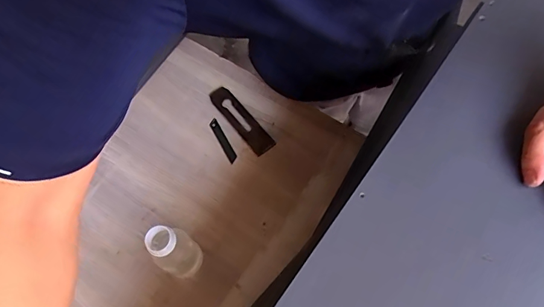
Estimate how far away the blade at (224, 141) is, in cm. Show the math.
Edges: (211, 120), (234, 161)
Actual size ≈ 8.8 cm
Size in pixels = √((234 - 211)² + (161 - 120)²) = 47 px
Focal length ≈ 410 px
Depth = focal length × actual size / size in pixels = 410 × 8.8 / 47 = 76.8 cm
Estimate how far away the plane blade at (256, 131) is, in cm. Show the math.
Edges: (213, 90), (268, 150)
Actual size ≈ 15.5 cm
Size in pixels = √((268 - 213)² + (150 - 90)²) = 81 px
Depth = focal length × actual size / size in pixels = 410 × 15.5 / 81 = 78.5 cm
